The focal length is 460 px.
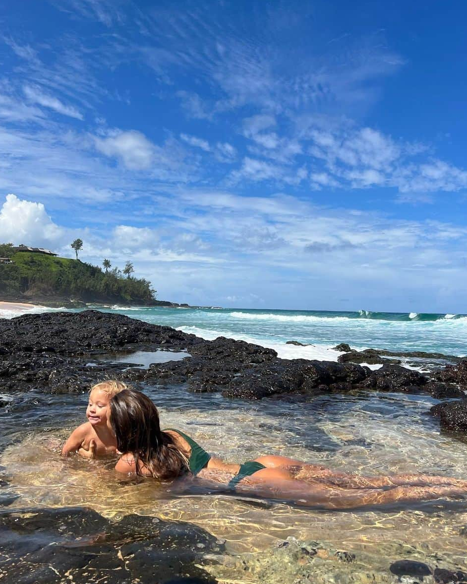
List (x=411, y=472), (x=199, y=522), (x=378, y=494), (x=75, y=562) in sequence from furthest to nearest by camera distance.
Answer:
(x=411, y=472) > (x=378, y=494) > (x=199, y=522) > (x=75, y=562)

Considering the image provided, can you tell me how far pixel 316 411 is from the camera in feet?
30.1

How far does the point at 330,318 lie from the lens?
58808mm

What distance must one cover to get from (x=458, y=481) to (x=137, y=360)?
12071 mm

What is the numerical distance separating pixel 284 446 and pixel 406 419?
3.21 meters

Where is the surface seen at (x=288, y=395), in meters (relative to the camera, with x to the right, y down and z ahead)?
(1.26, 2.35, 10.59)

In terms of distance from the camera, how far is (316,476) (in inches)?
188

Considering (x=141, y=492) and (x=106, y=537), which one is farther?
(x=141, y=492)

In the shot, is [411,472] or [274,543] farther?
[411,472]

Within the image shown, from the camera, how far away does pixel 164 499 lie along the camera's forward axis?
4209mm

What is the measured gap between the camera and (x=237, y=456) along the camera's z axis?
19.7 feet

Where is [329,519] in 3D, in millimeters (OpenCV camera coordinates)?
(789, 1857, 3833)

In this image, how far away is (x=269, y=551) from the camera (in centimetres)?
324

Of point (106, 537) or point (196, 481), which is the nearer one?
point (106, 537)

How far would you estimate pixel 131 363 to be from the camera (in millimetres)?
14630

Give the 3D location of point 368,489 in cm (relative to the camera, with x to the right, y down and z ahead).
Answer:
(130, 191, 451)

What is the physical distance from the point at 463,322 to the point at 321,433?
167ft

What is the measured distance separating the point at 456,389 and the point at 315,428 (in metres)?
5.58

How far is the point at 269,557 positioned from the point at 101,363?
473 inches

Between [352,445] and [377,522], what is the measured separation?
3.02m

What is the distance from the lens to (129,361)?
1511 cm

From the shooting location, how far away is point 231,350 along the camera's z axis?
16700mm

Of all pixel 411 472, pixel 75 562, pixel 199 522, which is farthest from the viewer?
pixel 411 472
